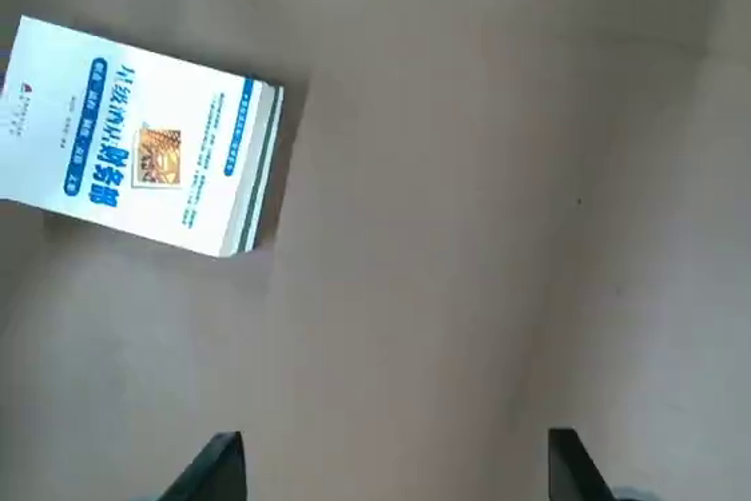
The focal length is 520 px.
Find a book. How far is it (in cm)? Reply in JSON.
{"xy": [138, 142], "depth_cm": 47.5}
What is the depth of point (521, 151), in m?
0.513
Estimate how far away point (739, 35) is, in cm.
49.2
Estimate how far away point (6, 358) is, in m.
0.561
